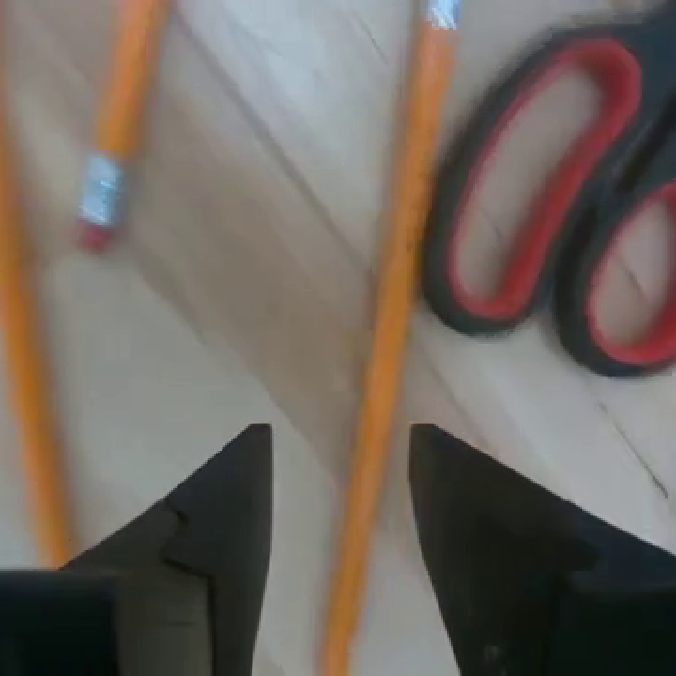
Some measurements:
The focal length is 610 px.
How far away is the red-handled scissors near 601,207 from the hand's fingertips in m?
Answer: 0.083 m.
